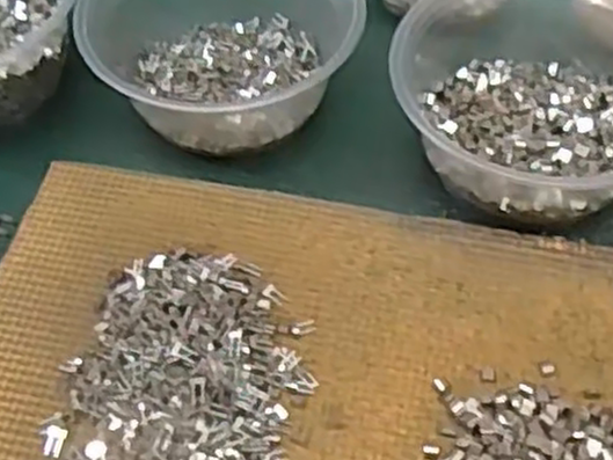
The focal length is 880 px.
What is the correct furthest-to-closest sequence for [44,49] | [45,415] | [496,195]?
[44,49], [496,195], [45,415]

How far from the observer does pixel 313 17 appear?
0.46m

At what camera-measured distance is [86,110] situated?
0.46 m

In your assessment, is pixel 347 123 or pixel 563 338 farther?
pixel 347 123

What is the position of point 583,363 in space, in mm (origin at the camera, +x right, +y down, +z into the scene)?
(114, 55, 360)

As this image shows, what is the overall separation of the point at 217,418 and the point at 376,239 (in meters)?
0.11

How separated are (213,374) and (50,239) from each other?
10.9 cm

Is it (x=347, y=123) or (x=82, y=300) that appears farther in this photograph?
(x=347, y=123)

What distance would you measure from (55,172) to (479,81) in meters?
0.21

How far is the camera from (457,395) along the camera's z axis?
1.135ft

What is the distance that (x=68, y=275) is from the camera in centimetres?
38.6

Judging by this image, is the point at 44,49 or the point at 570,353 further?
the point at 44,49

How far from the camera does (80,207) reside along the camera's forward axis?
16.04 inches

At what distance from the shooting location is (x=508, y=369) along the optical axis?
1.172ft

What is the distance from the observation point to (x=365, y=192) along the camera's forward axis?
0.43 meters

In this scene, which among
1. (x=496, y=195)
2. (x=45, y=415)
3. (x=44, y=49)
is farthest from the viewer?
(x=44, y=49)

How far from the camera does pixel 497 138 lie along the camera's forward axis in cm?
40.9

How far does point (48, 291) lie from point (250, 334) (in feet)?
0.30

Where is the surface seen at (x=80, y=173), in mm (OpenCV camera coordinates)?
(-108, -27, 420)

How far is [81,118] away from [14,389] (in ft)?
0.53

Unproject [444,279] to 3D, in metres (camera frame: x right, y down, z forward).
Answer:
(0.061, 0.022, 0.384)

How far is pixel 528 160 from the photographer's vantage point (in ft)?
1.31

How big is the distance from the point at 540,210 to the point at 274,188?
12.8cm
